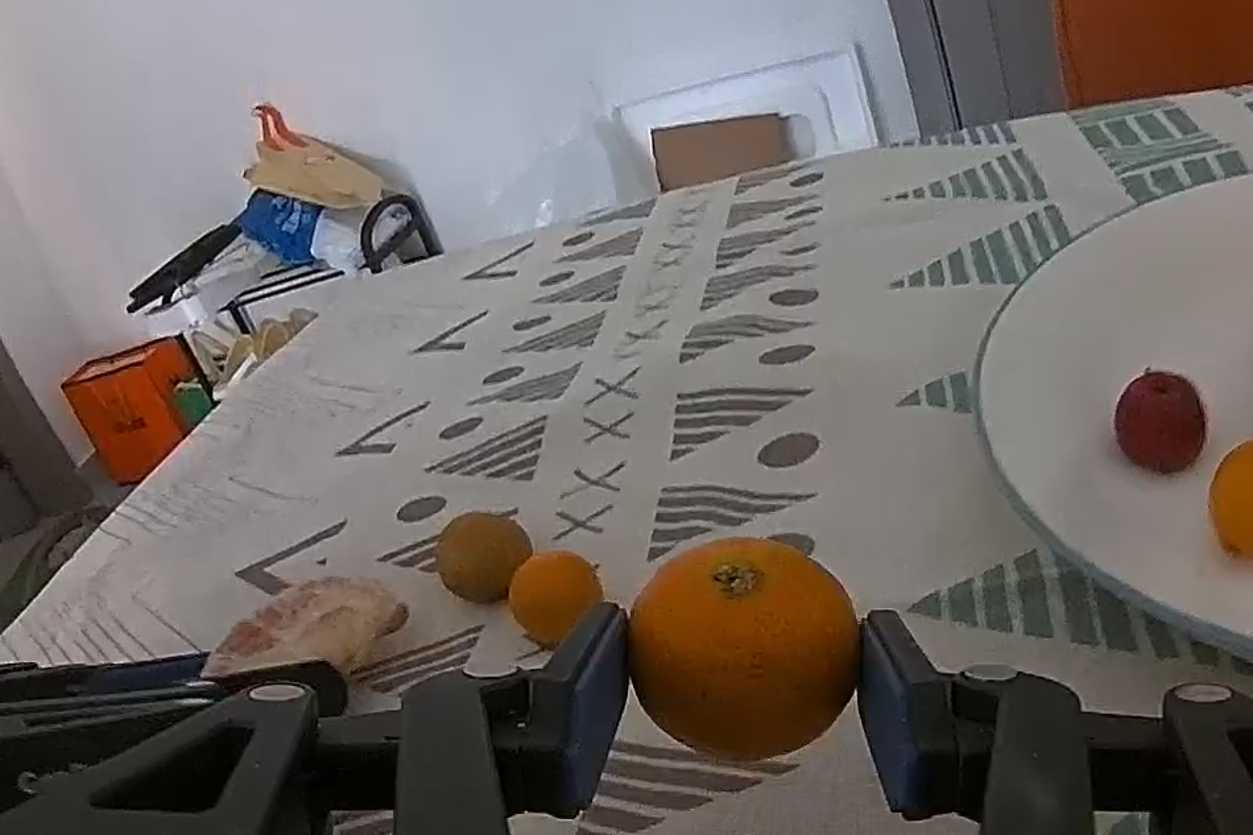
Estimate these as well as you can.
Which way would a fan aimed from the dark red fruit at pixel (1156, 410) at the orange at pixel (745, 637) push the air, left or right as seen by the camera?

left

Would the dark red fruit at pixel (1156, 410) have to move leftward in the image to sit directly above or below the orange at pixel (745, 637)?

yes

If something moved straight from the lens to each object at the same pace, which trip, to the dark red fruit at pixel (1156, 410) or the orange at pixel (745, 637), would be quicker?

the orange

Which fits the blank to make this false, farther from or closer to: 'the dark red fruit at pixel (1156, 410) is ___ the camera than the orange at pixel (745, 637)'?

closer to

